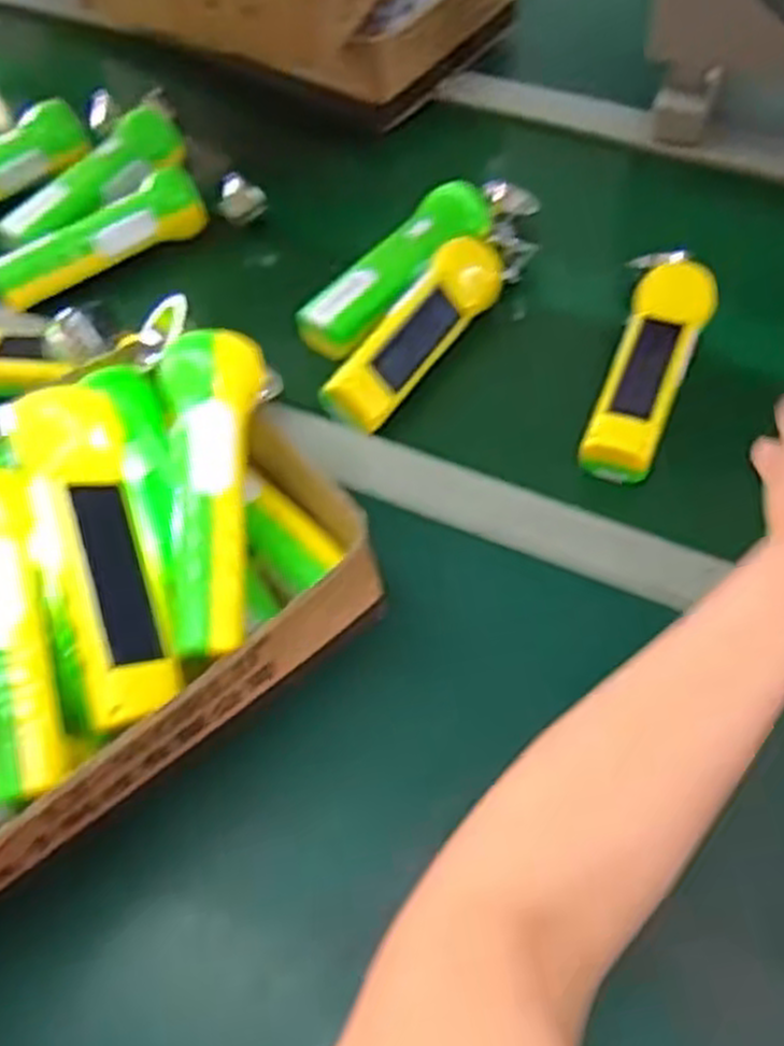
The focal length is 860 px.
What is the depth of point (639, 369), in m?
0.565
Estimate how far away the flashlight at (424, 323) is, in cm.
60.3
